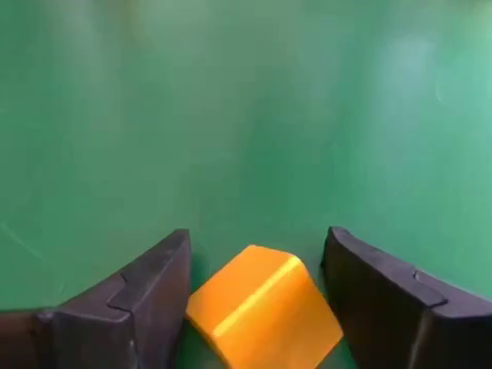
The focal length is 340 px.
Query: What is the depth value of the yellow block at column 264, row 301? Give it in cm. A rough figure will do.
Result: About 8 cm
